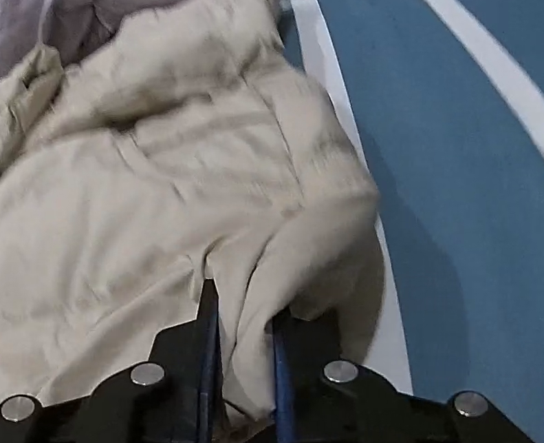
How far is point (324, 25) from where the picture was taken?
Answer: ~35.7 centimeters
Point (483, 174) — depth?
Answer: ~19.4 centimeters
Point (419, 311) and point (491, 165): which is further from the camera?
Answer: point (491, 165)
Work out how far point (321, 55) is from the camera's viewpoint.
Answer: ~31.9 centimeters
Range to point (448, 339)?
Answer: ~14.9 centimeters
